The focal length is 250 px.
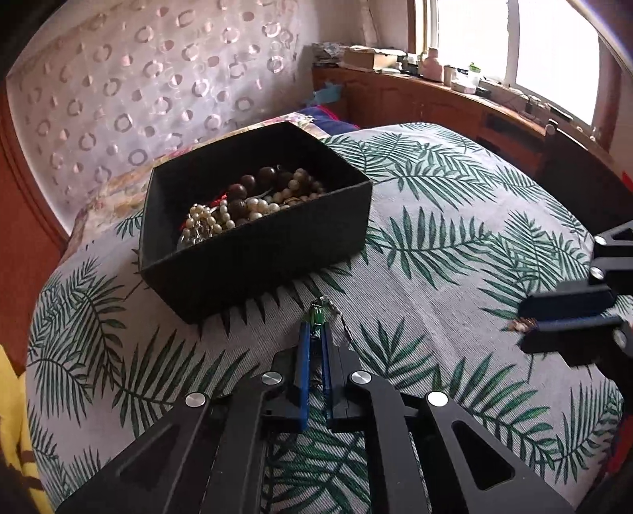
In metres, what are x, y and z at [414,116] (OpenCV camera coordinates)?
(0.580, -0.851, 1.209)

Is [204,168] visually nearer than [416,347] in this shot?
No

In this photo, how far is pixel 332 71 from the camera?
1.535 m

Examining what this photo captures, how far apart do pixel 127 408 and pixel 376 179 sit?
275 millimetres

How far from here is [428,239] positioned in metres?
0.171

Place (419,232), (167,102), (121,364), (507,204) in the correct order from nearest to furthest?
(121,364), (419,232), (507,204), (167,102)

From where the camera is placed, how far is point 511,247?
16.2cm

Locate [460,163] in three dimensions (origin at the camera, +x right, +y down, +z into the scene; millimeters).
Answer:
(180, -120, 254)

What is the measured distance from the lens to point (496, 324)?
121mm

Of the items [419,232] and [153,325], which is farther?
[419,232]

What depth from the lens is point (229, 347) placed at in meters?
0.125

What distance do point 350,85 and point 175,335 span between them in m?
1.922

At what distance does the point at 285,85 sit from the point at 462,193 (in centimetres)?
204.2

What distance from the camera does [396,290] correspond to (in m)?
0.144

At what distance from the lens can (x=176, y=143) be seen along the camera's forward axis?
60.37 inches

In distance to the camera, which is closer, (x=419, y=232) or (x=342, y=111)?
(x=419, y=232)

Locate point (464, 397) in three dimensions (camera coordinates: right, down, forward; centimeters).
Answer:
(7.9, 7.3, 9.6)

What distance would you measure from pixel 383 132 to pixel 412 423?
0.349 meters

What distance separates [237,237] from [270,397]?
0.228 feet

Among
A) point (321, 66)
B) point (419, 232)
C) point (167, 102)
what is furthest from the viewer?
point (321, 66)

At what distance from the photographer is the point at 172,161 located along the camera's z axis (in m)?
0.168

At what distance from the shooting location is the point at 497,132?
0.833m

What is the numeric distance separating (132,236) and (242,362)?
7.32 inches
